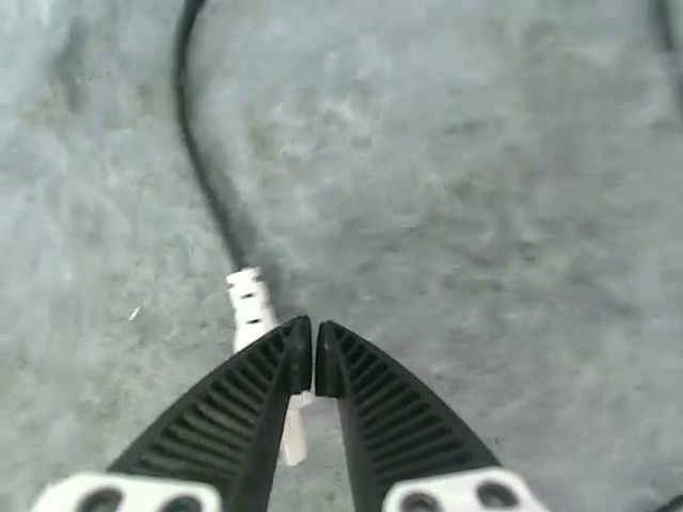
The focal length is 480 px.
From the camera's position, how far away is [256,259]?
139 mm

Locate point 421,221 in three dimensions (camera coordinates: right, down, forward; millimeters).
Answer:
(24, -9, 139)

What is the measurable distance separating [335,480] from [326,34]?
13.3 centimetres

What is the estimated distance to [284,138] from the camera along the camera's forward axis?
0.439 ft

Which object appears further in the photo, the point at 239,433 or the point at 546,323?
the point at 546,323

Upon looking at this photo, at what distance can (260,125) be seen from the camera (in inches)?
5.24

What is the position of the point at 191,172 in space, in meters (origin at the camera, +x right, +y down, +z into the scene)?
(-0.040, -0.022, 0.135)

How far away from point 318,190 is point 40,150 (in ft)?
0.254

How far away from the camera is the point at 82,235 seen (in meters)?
0.138

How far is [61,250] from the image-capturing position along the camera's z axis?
0.138m

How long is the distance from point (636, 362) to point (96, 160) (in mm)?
170

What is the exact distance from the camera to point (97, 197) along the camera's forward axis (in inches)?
5.36

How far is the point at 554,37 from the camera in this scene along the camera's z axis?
0.133m

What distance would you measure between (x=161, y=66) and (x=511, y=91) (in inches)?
3.76

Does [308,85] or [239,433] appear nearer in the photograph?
[239,433]

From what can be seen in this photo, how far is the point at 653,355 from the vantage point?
150 mm

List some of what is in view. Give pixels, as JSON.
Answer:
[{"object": "curved black cord", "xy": [248, 304]}]
